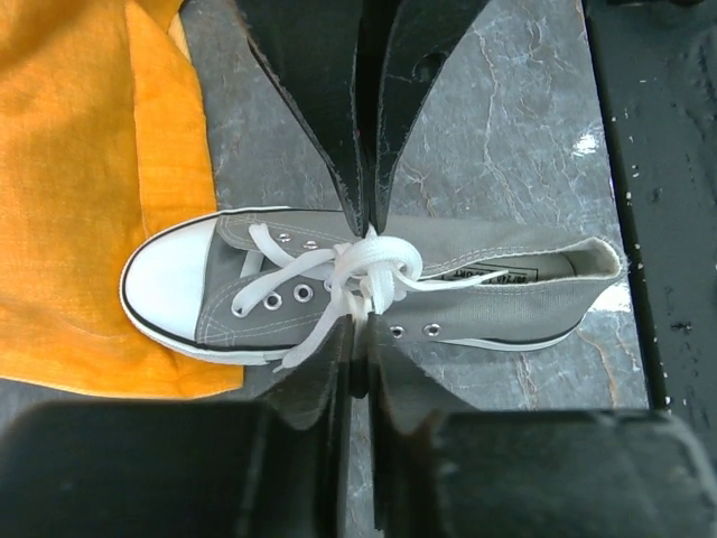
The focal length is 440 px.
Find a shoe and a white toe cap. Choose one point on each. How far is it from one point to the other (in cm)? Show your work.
Shoe: pixel (240, 286), depth: about 21.9 cm
White toe cap: pixel (163, 280), depth: about 23.1 cm
Offset in the image plane: about 4.5 cm
Depth offset = 23.1 - 21.9 = 1.2 cm
Total distance = sqrt(offset in the image plane^2 + depth offset^2) = sqrt(4.5^2 + 1.2^2) = 4.7 cm
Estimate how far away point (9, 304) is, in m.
0.212
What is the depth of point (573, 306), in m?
0.193
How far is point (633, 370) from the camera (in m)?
0.233
